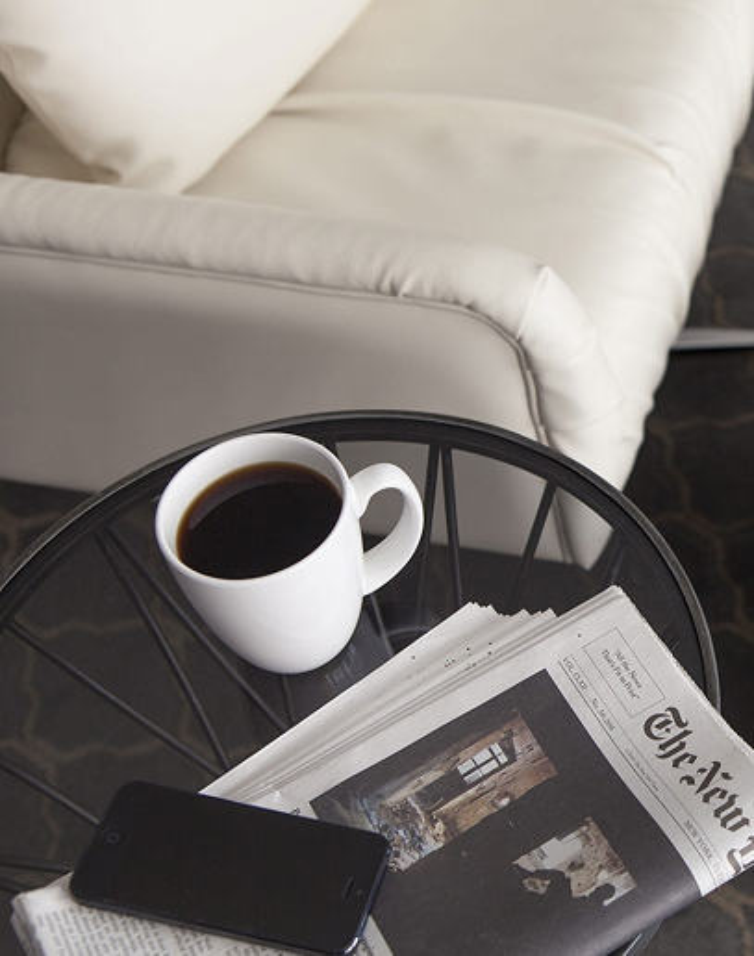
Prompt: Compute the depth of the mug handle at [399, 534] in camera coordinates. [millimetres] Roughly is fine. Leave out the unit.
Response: 754

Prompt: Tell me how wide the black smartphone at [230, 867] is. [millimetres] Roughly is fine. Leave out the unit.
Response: 52

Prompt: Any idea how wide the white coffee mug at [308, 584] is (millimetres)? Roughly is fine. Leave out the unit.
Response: 108

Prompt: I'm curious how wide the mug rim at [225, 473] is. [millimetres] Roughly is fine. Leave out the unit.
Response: 85

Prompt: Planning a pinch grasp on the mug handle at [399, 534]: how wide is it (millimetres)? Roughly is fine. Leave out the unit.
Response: 29

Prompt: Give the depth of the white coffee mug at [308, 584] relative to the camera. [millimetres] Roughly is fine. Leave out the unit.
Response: 701

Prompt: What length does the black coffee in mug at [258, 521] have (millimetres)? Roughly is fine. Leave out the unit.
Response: 73

